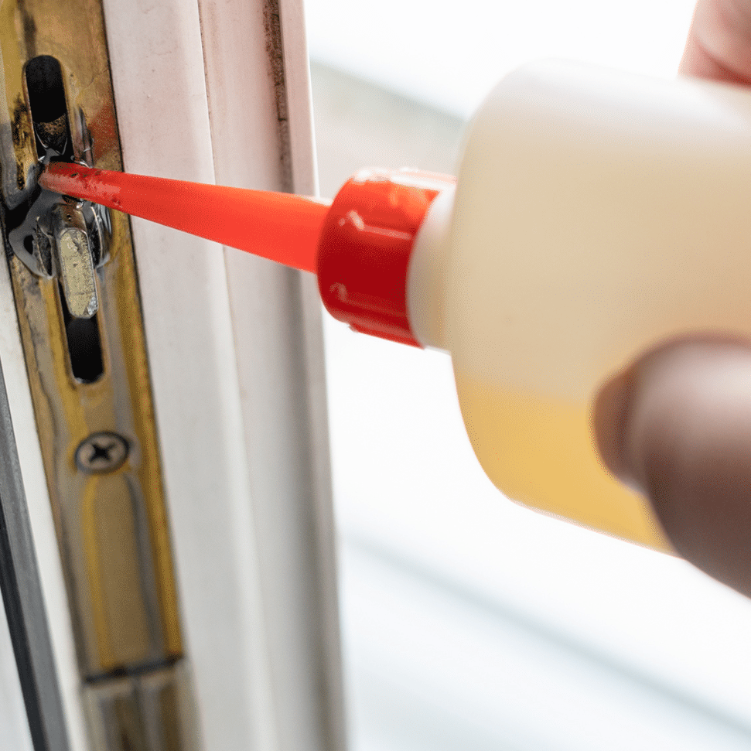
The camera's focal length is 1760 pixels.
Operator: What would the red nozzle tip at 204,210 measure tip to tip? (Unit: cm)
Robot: 3 centimeters
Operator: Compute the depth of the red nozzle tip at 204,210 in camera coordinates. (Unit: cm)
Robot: 19 centimeters
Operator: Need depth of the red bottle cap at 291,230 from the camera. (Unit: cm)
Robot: 20 centimeters
